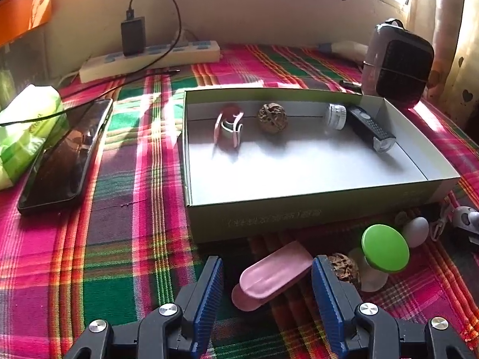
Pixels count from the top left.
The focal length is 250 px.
Does nudging the walnut at <272, 118> toward the right edge of the picture mean closing in on the phone at <58, 177> sideways?
A. yes B. no

B. no

Would the left-right distance between the walnut at <272, 118> and the phone at <58, 177> start shrinking if the walnut at <272, 118> rolled toward the left of the picture?
A. no B. yes

B. yes

